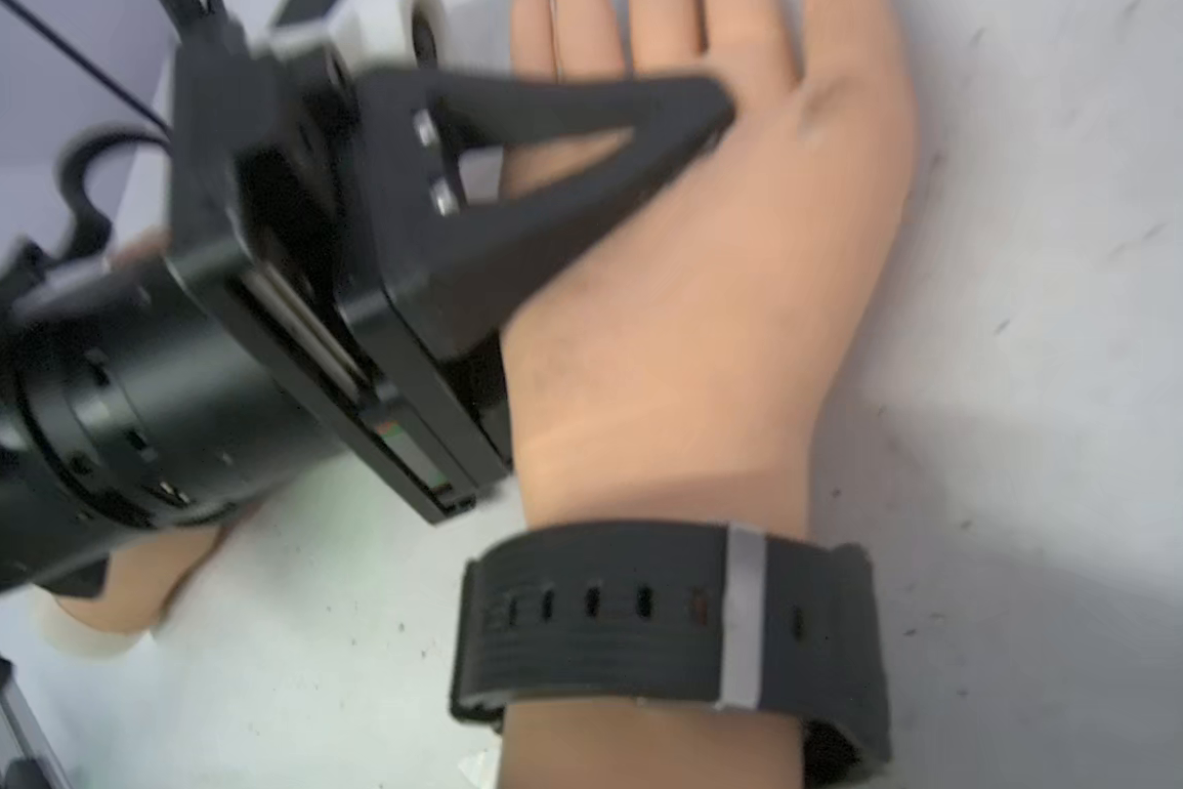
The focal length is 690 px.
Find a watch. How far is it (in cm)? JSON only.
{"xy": [717, 615], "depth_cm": 9.1}
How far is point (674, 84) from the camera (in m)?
0.143
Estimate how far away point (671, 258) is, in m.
0.125
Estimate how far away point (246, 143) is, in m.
0.116
